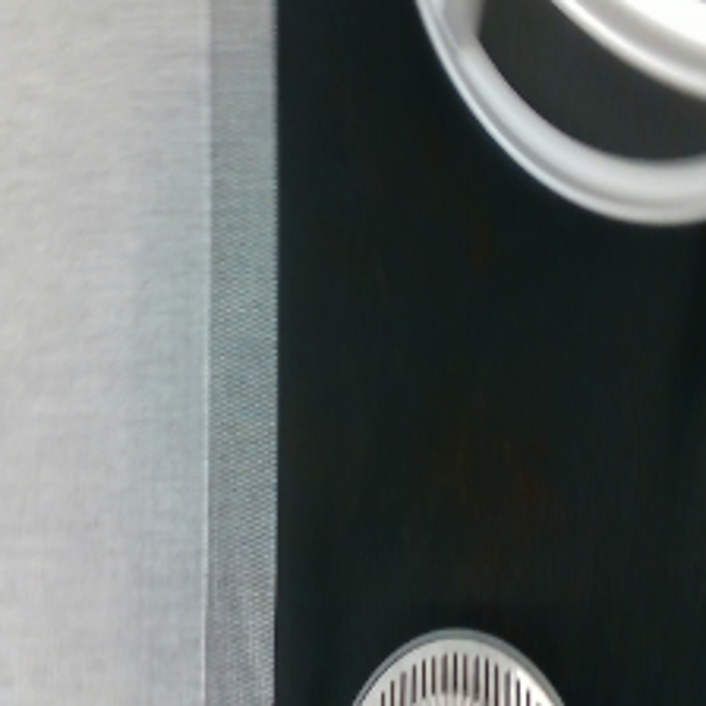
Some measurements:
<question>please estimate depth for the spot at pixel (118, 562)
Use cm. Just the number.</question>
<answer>46.8</answer>
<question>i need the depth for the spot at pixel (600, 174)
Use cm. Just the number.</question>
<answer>44.0</answer>
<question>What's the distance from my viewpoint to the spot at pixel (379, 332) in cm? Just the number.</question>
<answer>46.7</answer>
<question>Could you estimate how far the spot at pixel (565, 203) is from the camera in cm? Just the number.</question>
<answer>46.6</answer>
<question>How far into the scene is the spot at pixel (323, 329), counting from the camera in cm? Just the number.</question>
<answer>46.9</answer>
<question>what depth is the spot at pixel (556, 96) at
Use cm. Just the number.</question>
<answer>44.9</answer>
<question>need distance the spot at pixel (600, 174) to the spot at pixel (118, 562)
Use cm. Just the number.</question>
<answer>32.0</answer>
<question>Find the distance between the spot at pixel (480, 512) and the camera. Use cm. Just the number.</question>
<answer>45.8</answer>
